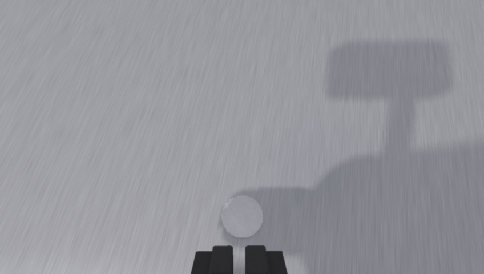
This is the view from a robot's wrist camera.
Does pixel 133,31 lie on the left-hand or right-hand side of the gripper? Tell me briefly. My answer: left.
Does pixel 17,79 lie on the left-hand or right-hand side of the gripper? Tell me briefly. My answer: left.
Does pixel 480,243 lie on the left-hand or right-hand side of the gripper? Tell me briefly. My answer: right.
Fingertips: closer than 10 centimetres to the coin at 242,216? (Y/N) Y
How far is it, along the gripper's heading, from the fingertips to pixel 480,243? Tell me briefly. About 5.4 centimetres, forward only.
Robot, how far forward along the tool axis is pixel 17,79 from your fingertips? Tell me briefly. Approximately 12.0 centimetres.
